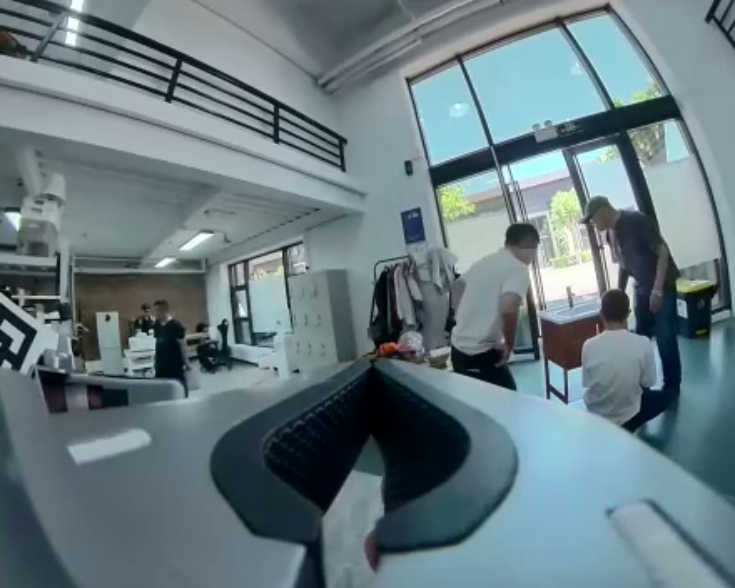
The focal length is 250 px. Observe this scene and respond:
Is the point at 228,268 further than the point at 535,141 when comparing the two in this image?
Yes

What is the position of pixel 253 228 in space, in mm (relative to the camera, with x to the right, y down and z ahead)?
(-2168, -1175, 4420)

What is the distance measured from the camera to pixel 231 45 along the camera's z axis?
77.75 inches

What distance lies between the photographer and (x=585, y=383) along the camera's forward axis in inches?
45.53

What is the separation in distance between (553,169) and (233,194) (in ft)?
13.16

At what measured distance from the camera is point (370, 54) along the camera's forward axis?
2711mm

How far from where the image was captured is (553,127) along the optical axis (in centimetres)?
213.4

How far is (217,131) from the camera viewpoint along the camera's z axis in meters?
1.71

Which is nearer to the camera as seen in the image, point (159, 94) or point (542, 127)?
point (159, 94)

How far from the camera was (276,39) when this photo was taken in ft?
7.82

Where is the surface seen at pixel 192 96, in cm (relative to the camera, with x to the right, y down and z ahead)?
(-177.1, -183.2, 171.0)

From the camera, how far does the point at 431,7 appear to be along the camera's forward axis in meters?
2.14

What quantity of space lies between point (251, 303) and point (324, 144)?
165.13 inches

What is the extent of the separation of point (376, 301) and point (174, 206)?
116.23 inches

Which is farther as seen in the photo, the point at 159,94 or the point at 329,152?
the point at 329,152

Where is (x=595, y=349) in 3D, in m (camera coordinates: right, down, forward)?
(1.197, 0.360, 1.087)

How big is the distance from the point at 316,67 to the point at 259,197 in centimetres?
242.0

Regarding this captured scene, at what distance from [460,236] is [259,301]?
4616 millimetres

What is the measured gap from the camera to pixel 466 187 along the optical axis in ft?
9.71

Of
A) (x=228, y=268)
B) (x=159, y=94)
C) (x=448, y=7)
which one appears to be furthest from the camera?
(x=228, y=268)

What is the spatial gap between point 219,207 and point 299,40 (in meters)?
2.94

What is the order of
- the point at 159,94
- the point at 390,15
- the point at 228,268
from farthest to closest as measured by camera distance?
1. the point at 228,268
2. the point at 390,15
3. the point at 159,94

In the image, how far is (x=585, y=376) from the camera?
3.797 feet
